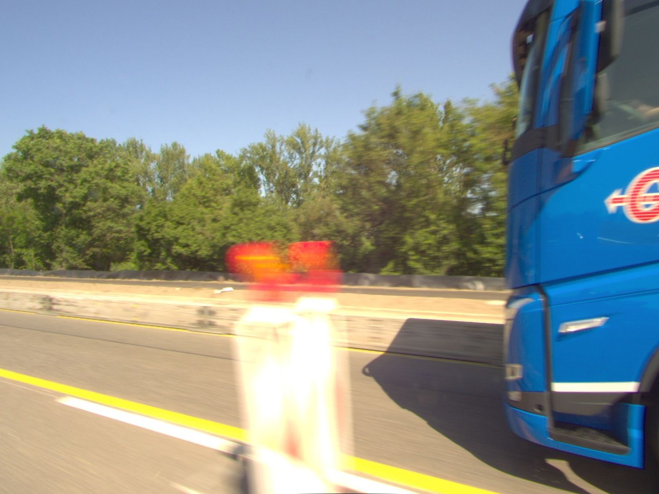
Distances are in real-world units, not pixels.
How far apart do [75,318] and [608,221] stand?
1165 cm

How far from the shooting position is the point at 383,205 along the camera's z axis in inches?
690

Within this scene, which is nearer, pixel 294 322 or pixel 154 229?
pixel 294 322

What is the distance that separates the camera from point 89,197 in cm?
2981

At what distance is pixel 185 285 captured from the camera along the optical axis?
18327mm

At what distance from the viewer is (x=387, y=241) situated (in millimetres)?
19343

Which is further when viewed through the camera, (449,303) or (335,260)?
(335,260)

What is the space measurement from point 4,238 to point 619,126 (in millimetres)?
46089

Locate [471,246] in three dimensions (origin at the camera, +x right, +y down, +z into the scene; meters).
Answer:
(5.71, -0.01, 16.04)

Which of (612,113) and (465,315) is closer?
(612,113)

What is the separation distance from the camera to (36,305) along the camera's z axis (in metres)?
11.5

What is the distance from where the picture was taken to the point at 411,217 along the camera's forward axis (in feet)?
54.8

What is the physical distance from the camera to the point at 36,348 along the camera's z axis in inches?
275

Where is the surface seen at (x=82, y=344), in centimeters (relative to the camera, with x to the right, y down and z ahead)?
(-428, 164, 718)

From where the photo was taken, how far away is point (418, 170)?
16970mm

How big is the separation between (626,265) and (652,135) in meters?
0.68

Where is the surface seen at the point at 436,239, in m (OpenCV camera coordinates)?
(4.22, -0.26, 15.71)

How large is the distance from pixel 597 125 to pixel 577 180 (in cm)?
33

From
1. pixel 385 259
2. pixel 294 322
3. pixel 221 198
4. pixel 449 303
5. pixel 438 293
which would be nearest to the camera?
pixel 294 322

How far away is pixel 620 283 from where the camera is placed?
87.2 inches

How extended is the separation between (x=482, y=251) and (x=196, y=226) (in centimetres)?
1680

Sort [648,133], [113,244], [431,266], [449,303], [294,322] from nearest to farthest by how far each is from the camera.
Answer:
[648,133], [294,322], [449,303], [431,266], [113,244]

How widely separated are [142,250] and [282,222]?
29.9 ft
